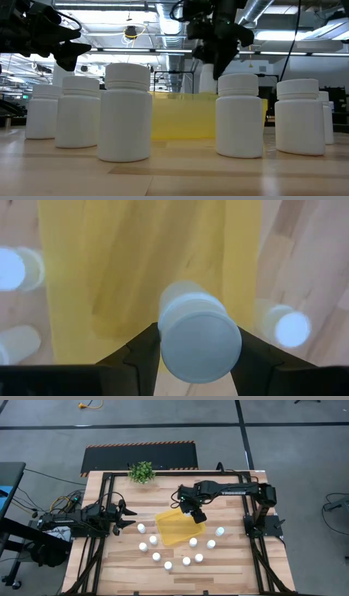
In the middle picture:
Input: Measure the width of the cap located at 200,336 from the image. In cm, please.
Output: 3.6
